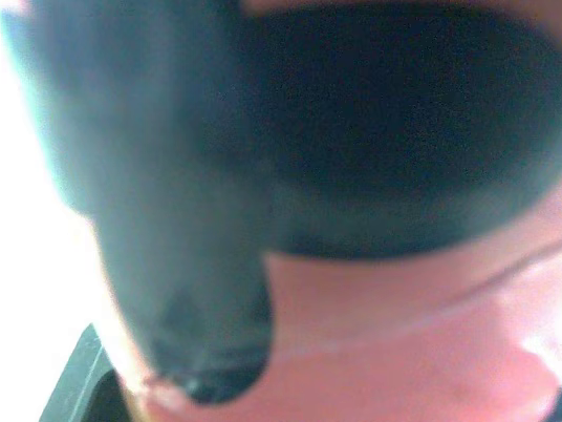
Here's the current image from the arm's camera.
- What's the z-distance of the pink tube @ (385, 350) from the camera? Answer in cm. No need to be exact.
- 7 centimetres
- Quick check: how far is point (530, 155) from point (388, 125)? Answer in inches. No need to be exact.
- 1 inch
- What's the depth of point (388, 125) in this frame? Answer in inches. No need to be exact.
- 3 inches
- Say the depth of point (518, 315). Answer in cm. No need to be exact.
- 7 centimetres
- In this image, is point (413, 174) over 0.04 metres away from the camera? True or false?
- true
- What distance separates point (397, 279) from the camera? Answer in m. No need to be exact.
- 0.07 metres
